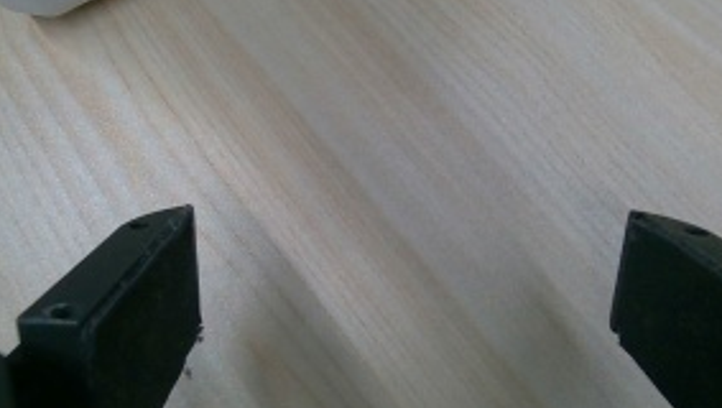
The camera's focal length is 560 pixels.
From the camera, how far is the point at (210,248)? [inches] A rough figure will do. Around 5 in.
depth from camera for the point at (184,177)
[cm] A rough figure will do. Roughly 13 cm from the viewpoint.
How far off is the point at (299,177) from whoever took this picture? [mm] Roughly 132 mm.
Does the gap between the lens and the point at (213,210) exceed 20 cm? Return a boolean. false
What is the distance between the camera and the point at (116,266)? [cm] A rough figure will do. About 7 cm from the camera.
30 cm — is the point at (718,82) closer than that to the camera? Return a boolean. true
